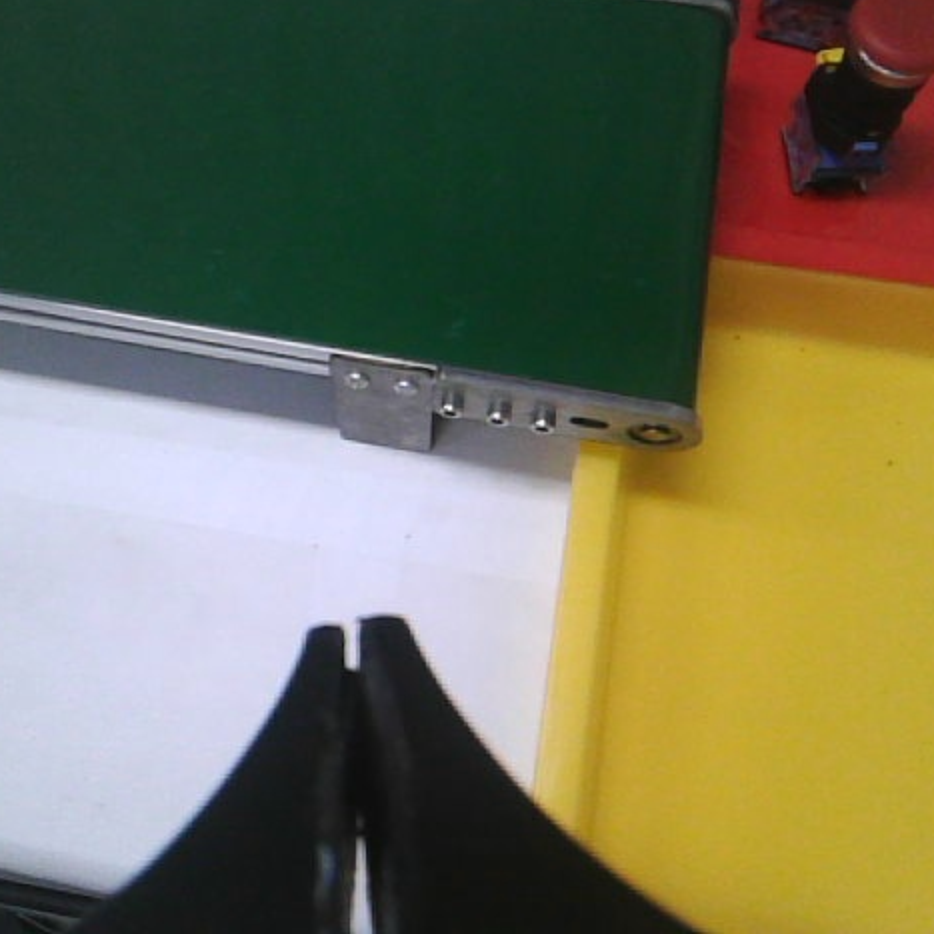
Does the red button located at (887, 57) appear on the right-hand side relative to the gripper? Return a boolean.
True
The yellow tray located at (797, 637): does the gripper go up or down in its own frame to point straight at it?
Down.
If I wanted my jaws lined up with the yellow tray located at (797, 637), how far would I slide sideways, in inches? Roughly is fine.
6 inches right.
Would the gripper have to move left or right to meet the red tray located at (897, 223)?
Right.
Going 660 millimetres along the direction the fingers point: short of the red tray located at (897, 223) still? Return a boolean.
False
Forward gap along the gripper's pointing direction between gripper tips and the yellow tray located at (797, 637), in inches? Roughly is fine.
7 inches.
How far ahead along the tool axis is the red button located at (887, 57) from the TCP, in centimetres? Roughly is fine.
23 centimetres.
